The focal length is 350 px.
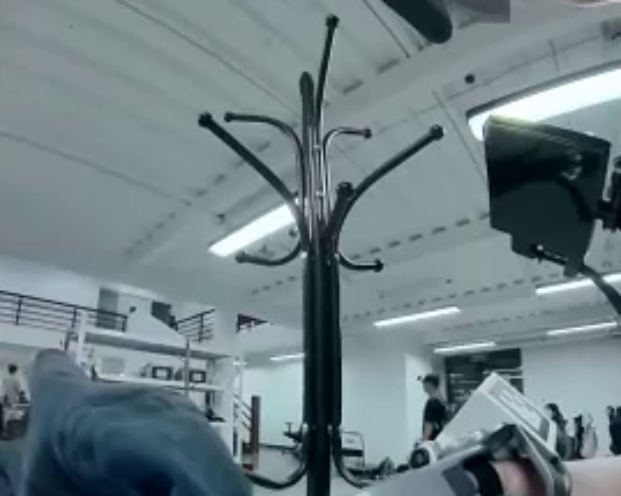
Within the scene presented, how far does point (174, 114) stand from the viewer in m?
2.247

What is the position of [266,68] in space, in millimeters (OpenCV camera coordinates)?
(-218, -1055, 2056)

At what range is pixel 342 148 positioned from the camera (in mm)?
2695

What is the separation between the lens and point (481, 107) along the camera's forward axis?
75.91 inches

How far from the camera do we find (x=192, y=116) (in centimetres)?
229.0

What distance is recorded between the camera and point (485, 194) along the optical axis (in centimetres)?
324.0

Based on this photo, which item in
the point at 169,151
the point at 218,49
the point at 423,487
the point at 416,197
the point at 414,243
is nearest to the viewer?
the point at 423,487

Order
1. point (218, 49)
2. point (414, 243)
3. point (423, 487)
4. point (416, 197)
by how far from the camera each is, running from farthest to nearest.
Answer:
point (414, 243) → point (416, 197) → point (218, 49) → point (423, 487)

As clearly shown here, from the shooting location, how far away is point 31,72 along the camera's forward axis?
1698 mm

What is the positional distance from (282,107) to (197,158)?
76.6 cm

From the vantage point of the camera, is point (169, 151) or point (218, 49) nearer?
point (218, 49)

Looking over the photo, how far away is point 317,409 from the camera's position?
44.1 cm

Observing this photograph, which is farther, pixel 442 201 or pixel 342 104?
pixel 442 201

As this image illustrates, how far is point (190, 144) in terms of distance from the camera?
2516 mm

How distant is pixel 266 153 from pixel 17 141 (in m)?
1.820

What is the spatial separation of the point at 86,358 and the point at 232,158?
2204 mm

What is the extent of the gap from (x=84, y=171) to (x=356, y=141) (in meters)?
2.091

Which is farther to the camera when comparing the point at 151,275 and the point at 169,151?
the point at 151,275

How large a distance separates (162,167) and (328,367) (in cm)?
262.6

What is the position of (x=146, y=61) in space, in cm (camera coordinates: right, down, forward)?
(-85.9, -112.1, 187.1)

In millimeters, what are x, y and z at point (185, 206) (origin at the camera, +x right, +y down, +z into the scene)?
(-1116, -420, 3158)

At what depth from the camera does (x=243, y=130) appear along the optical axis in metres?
2.462

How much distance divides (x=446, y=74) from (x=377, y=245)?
2.343m
